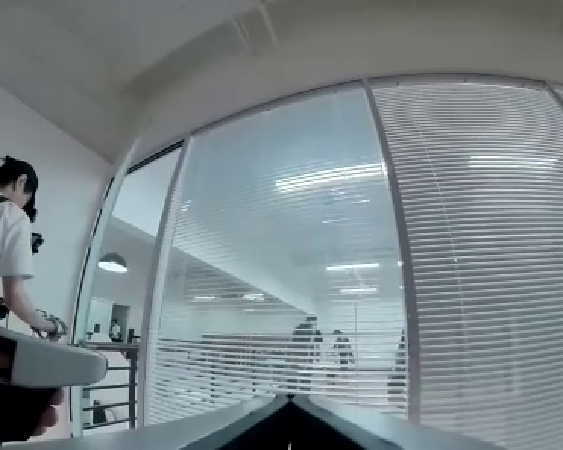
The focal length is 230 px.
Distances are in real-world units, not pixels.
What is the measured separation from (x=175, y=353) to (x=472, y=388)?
1.010m

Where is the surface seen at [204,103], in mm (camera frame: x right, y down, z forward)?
(-502, -817, 1460)

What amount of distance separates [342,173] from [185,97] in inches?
53.81

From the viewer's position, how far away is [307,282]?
718 millimetres

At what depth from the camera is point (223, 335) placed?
2.379 feet

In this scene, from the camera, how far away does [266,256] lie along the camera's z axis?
818 millimetres

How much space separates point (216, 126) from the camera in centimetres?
138.4

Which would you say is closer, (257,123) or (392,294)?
(392,294)

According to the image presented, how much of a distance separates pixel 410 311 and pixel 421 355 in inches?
4.89

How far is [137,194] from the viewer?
153.9cm

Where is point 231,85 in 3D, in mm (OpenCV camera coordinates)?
(-318, -914, 1427)

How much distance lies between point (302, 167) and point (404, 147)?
0.407 metres

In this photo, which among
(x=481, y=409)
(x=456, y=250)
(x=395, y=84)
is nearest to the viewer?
(x=481, y=409)

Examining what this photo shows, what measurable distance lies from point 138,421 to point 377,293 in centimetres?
110.0

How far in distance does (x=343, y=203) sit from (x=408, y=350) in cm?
52.3

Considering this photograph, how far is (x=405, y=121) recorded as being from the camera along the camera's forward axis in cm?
89.1

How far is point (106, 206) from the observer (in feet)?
5.521

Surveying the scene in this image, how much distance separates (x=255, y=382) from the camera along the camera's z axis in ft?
1.982

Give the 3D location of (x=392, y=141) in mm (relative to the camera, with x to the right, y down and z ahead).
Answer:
(429, -344, 862)

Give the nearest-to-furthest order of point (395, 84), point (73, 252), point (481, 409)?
1. point (481, 409)
2. point (395, 84)
3. point (73, 252)

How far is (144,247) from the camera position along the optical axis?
120.1 cm

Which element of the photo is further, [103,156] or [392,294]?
[103,156]

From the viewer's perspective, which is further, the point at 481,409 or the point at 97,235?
the point at 97,235
